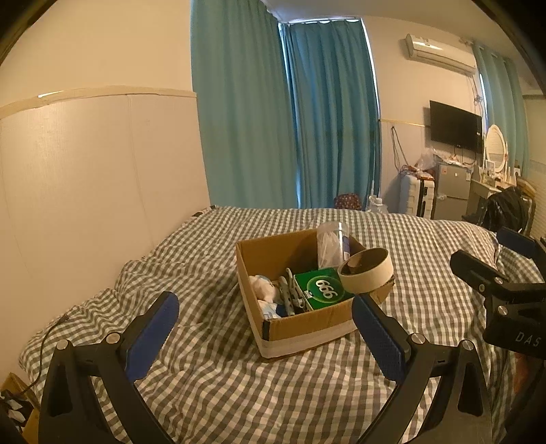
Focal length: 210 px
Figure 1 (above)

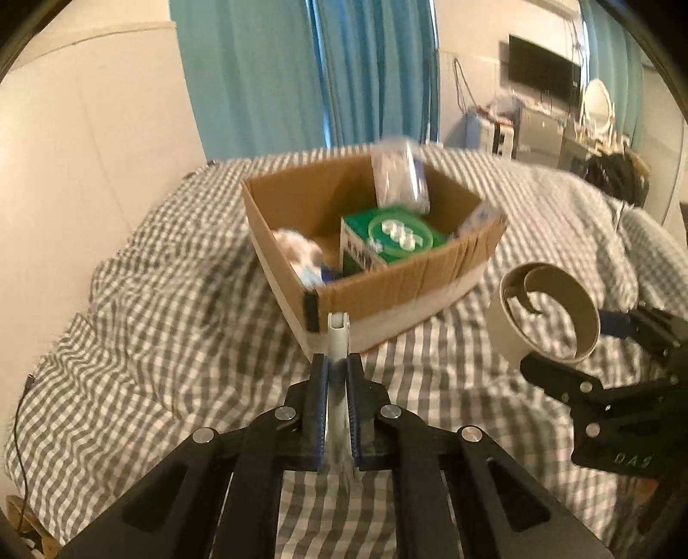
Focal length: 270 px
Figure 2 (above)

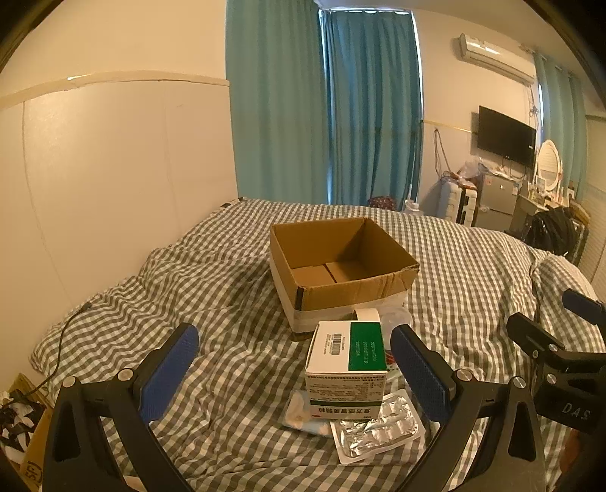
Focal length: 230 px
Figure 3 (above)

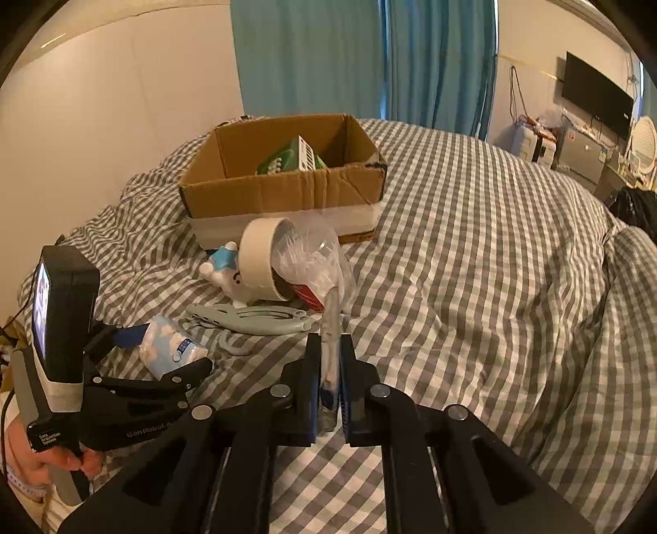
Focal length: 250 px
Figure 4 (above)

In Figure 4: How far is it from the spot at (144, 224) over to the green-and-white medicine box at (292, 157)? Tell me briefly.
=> That's roughly 11.5 inches.
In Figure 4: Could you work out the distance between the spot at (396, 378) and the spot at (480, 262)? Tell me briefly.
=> I'd say 6.8 inches.
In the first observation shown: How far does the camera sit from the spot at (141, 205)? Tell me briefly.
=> The depth is 19.8 inches.
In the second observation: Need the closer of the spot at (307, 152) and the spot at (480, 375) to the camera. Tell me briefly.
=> Closer: the spot at (480, 375)
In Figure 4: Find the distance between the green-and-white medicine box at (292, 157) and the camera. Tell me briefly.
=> Roughly 9.4 inches from the viewpoint.
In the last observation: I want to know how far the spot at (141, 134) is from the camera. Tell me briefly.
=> 16.2 inches or so.
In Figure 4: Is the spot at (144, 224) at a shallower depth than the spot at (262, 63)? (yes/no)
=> yes
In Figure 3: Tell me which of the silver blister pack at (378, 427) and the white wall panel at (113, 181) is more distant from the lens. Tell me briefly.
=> I think the white wall panel.
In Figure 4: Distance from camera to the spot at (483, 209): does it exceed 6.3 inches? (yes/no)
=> yes
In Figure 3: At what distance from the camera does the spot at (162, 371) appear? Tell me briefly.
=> Its depth is about 2.7 inches.
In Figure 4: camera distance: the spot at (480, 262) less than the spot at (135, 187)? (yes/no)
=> yes
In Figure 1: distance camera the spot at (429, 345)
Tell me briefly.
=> The camera is 2.1 inches from the spot at (429, 345).
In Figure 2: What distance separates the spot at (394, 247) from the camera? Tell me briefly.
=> 8.0 inches, roughly.
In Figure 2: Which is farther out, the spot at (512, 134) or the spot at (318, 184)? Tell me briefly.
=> The farther one is the spot at (512, 134).
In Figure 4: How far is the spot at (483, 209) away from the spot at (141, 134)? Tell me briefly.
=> approx 28.5 inches
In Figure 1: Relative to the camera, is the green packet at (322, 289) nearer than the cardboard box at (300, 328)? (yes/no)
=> no
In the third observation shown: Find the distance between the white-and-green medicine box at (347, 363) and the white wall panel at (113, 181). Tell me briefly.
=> I get 21.2 inches.
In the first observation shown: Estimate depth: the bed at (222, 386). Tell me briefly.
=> The camera is 8.8 inches from the bed at (222, 386).
